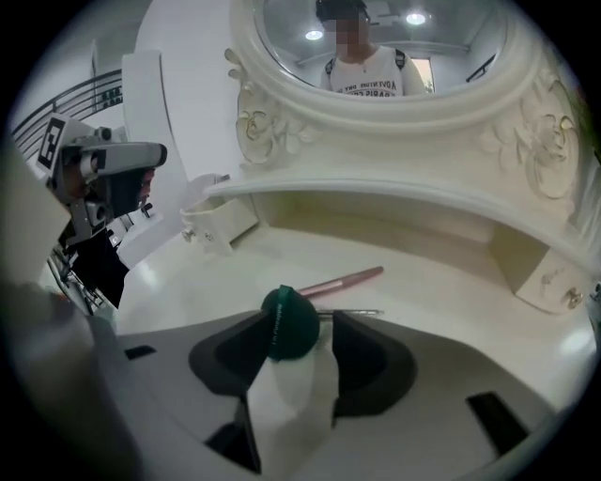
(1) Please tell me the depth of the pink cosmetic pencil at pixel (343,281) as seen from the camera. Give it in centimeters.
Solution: From the lens, the pink cosmetic pencil at pixel (343,281) is about 13.8 centimetres away.
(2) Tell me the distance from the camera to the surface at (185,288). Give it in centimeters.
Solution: Looking through the camera, the surface at (185,288) is about 16.8 centimetres away.
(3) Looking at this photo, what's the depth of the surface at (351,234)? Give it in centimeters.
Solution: The range from the camera to the surface at (351,234) is 20.5 centimetres.
